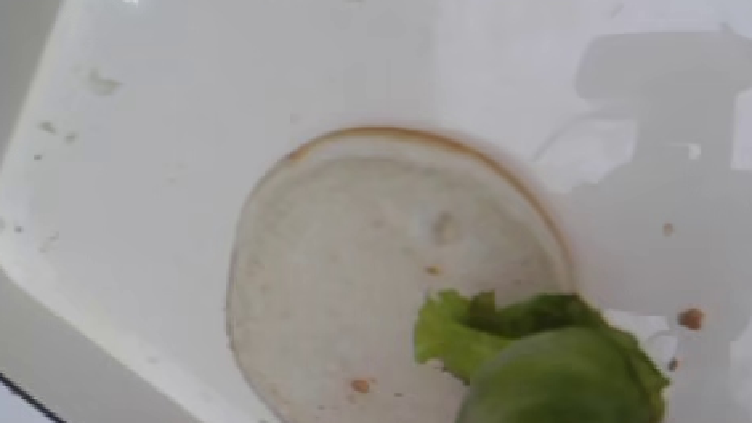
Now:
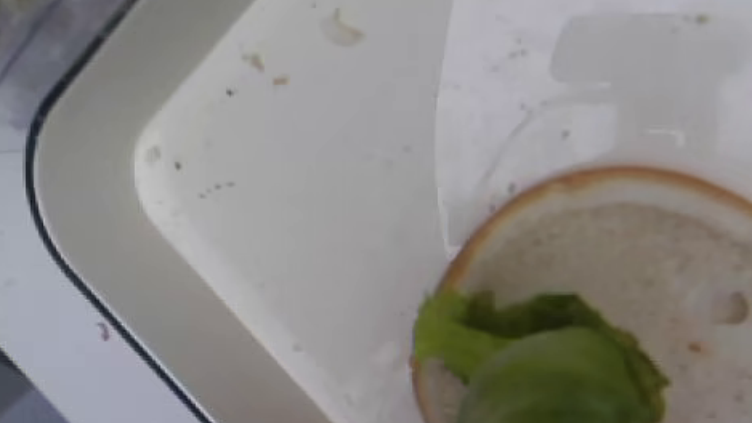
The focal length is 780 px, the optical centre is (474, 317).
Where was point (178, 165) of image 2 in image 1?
[19, 229]
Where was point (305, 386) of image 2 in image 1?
[166, 392]
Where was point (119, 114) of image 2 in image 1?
out of view
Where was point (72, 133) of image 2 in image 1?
out of view
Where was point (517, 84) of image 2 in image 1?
[242, 85]
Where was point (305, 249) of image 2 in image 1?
[130, 271]
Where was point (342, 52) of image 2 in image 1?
[108, 99]
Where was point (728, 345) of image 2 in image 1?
[454, 255]
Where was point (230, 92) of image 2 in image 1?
[38, 157]
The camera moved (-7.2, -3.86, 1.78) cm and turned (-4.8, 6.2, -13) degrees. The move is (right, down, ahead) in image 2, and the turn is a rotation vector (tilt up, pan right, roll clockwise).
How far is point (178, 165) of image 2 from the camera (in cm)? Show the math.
Same point in image 1: (19, 229)
Lens distortion: small
With the camera's turn undone = (19, 229) rotated by (4.8, -6.2, 13) degrees = (-69, 33)
Shift in x = -69 - 178 = -247 px
Pixels from centre = -69 - 474 = -543 px
Depth = (focal length × move right - pixels from centre × move ahead) / shift = (780 × (-7.2) - (-543) × 1.78) / (-247) = (-5616 - (-966.54)) / (-247) = -4649.46 / (-247) = 18.8 cm
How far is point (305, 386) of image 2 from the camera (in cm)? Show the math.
Same point in image 1: (166, 392)
Lens distortion: small
With the camera's turn undone = (166, 392) rotated by (4.8, -6.2, 13) degrees = (63, 245)
Shift in x = 63 - 305 = -242 px
Pixels from centre = 63 - 474 = -411 px
Depth = (focal length × move right - pixels from centre × move ahead) / shift = (780 × (-7.2) - (-411) × 1.78) / (-242) = (-5616 - (-731.58)) / (-242) = -4884.42 / (-242) = 20.2 cm
